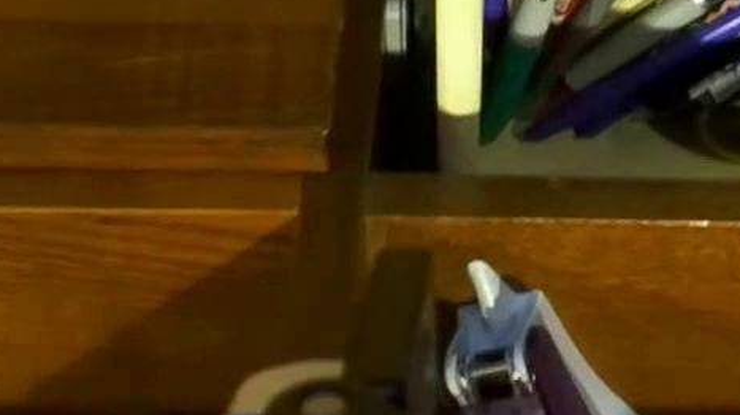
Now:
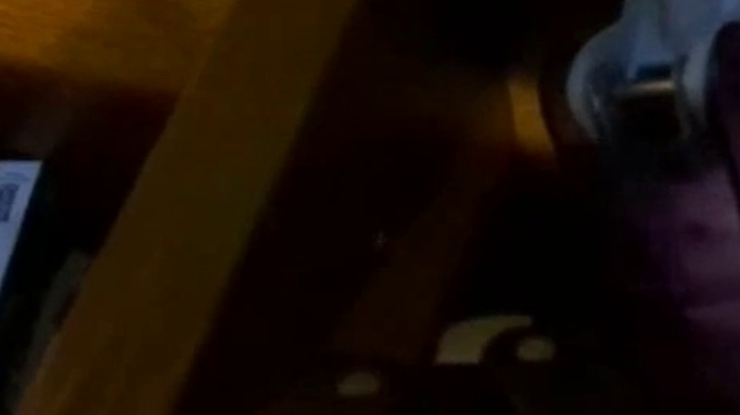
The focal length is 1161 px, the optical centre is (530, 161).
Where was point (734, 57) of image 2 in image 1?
[537, 345]
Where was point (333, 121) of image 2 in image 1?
out of view
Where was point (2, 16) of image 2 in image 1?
out of view
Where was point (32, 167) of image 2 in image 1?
out of view
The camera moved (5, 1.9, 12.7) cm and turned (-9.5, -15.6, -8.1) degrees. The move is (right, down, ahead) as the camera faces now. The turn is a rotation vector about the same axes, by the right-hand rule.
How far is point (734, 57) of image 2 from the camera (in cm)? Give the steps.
Same point in image 1: (537, 345)
Lens distortion: small
With the camera's turn undone = (537, 345) rotated by (9.5, 15.6, 8.1) degrees = (846, 176)
Disparity in y = 176 - 57 = 119 px
Pixels from centre = 176 - 161 = 15 px
Depth = (focal length * move down - pixels from centre * move ahead) / disparity = (1161 * 1.9 - 15 * 12.7) / 119 = (2205.9 - 190.5) / 119 = 2015.4 / 119 = 16.9 cm
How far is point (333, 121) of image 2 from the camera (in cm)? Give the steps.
Same point in image 1: out of view, so can't triangulate
Depth by eye ~ 14.1 cm
